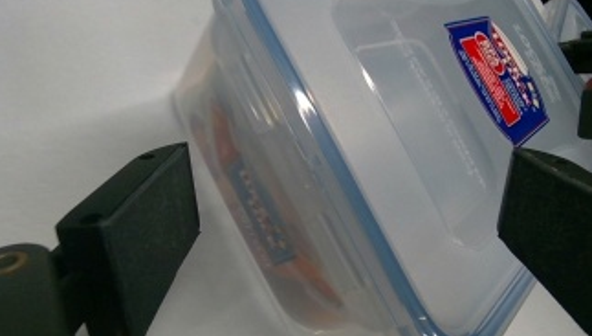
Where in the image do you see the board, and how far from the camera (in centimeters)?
Can't see any board.
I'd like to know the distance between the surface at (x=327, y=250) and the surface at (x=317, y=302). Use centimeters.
3.4
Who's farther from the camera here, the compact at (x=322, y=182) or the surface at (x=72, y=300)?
Can't see any compact.
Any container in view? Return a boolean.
True
